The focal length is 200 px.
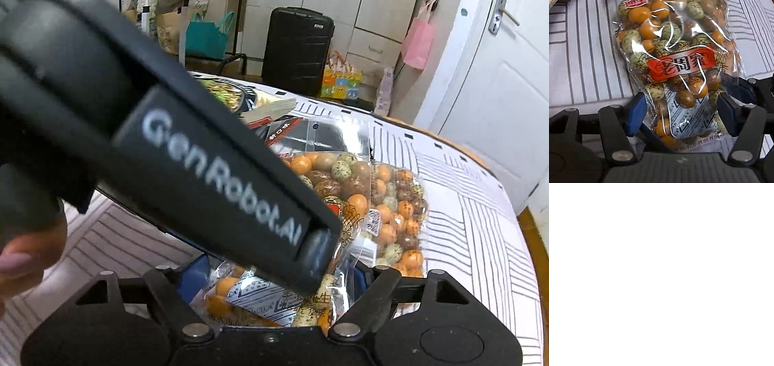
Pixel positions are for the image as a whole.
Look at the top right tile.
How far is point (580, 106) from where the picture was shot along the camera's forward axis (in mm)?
155

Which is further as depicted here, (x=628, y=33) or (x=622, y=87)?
(x=622, y=87)

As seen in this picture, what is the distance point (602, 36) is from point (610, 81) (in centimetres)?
4.3

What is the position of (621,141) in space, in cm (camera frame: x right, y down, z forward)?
(-1.5, 2.0, 7.5)

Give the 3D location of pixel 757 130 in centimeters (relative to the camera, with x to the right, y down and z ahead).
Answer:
(3.8, 1.7, 7.6)

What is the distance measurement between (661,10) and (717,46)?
55mm

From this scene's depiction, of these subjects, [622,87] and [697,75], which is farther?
[622,87]

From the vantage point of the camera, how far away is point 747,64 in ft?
0.858

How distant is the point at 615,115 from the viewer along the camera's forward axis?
97 mm

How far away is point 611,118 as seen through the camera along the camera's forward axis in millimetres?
94

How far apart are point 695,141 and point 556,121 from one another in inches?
4.27

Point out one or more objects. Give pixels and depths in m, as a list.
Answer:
- striped tablecloth (550, 72): 0.150 m

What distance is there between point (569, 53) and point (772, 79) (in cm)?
18.4

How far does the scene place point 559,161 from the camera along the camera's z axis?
0.060 metres

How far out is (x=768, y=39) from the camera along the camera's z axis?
0.307 metres

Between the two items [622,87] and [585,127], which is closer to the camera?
[585,127]

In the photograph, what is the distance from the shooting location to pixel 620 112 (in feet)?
0.350

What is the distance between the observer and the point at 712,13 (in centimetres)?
16.3
